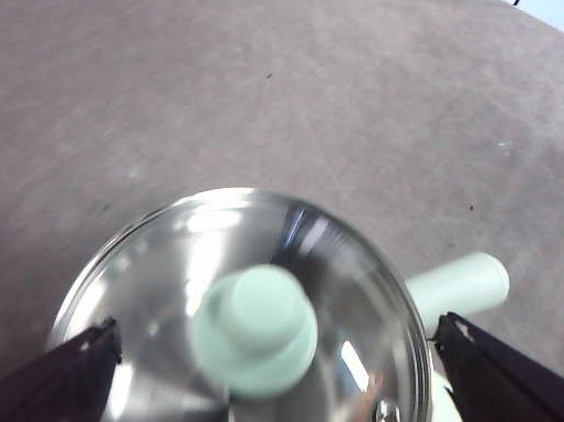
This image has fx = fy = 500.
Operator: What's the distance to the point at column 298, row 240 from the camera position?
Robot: About 24.0 centimeters.
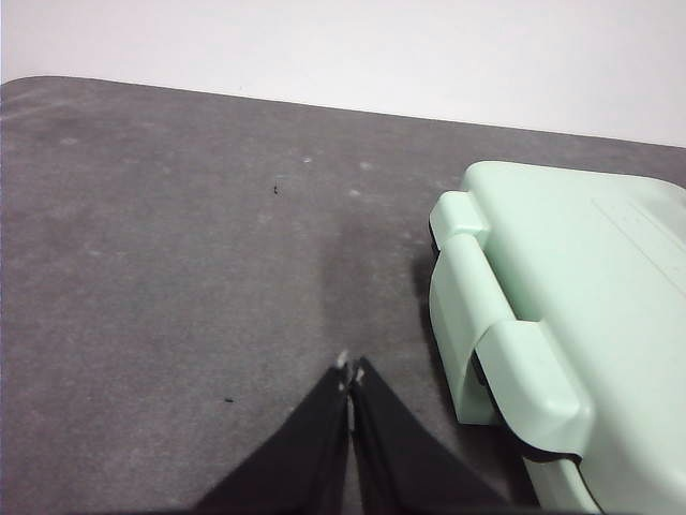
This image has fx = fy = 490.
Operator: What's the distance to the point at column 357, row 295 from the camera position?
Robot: About 34.4 centimeters.
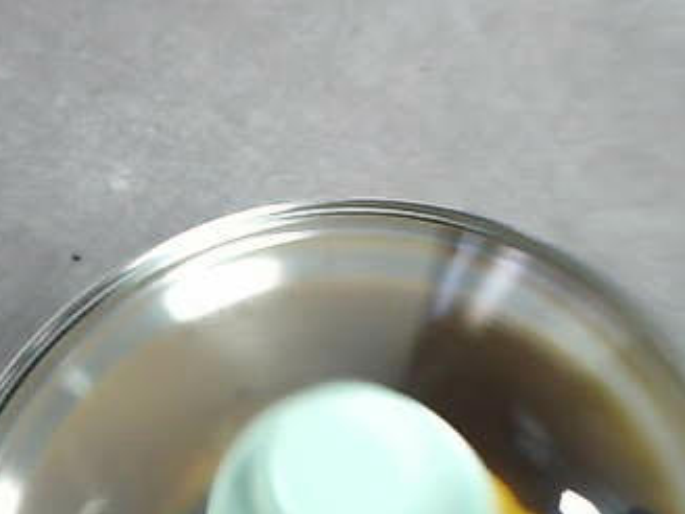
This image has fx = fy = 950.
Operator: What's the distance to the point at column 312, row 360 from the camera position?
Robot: About 20.7 centimeters.
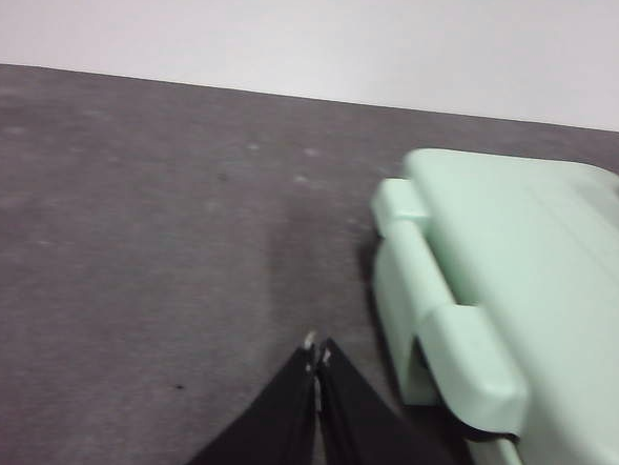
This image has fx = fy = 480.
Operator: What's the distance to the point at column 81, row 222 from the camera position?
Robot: About 37.1 centimeters.
